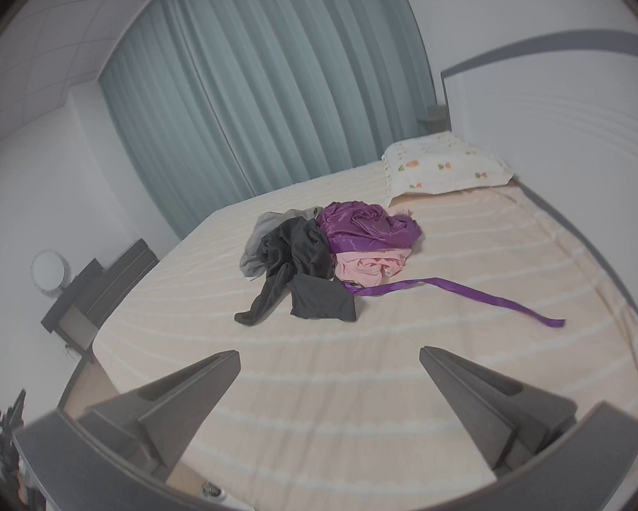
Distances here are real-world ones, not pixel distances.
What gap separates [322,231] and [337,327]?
0.233 metres

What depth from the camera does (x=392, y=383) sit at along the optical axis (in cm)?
23.8

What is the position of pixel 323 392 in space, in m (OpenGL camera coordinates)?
(0.005, -0.208, -0.263)

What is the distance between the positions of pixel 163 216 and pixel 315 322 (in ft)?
10.012

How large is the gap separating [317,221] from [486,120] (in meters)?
0.764

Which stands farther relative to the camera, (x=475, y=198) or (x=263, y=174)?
(x=263, y=174)

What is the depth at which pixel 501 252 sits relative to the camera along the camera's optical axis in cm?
32.1

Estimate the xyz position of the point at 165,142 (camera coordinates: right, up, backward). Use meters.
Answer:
(-1.670, 1.219, -1.619)

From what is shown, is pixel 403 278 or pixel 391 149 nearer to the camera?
pixel 403 278

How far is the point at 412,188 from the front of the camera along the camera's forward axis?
58.8 cm

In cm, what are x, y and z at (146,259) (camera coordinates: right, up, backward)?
(-229.3, -5.3, -210.6)

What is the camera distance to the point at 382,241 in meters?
0.413

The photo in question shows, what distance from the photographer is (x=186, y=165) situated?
69.78 inches

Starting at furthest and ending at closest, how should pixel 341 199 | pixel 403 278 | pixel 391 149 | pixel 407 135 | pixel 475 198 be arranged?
1. pixel 407 135
2. pixel 391 149
3. pixel 341 199
4. pixel 475 198
5. pixel 403 278

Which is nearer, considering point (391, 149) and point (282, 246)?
point (282, 246)

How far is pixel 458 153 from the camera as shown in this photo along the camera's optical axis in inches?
21.95

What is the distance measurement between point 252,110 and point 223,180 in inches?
29.92

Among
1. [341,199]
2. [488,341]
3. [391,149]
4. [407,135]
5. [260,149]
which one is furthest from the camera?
[260,149]

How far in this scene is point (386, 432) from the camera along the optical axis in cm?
18.9

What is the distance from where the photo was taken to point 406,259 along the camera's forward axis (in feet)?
1.347

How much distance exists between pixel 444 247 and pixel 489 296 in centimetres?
15.7

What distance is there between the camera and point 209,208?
6.865 ft

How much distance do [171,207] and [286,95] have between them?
2.061 m
